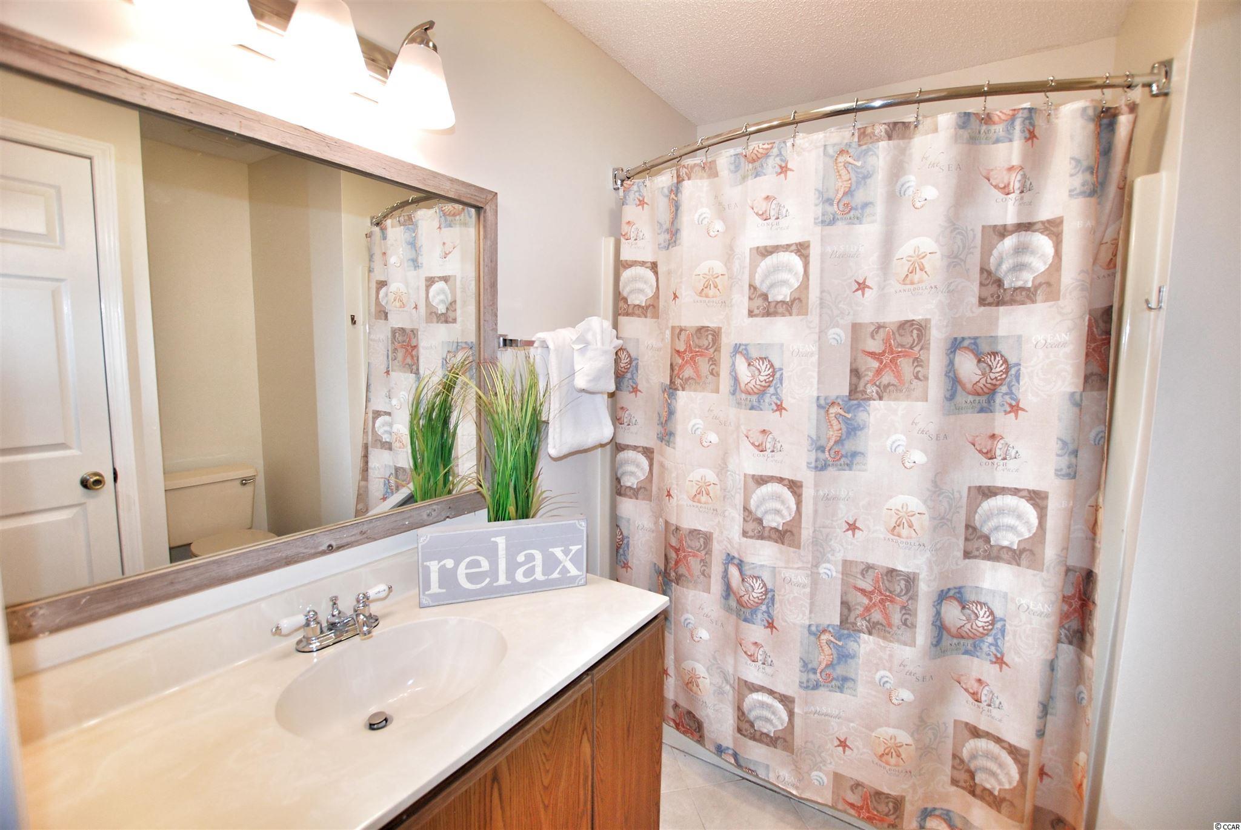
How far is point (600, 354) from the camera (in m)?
1.605
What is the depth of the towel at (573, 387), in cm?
165.7
